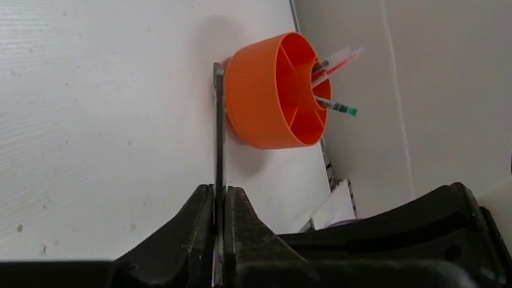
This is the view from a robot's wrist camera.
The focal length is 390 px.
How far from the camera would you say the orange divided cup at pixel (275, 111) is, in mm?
452 millimeters
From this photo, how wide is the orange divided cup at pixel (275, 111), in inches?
5.5 inches
